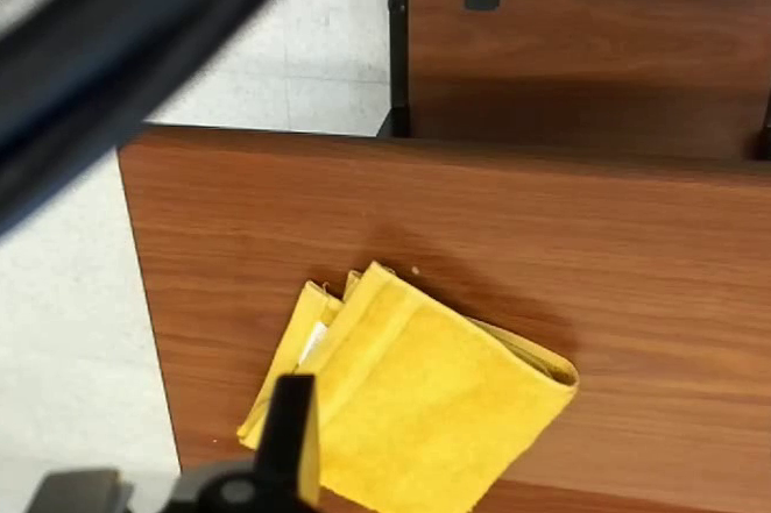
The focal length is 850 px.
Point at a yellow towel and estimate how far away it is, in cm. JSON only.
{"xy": [443, 392], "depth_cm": 55.3}
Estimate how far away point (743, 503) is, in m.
0.579
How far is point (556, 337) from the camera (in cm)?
53.8
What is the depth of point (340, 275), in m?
0.547
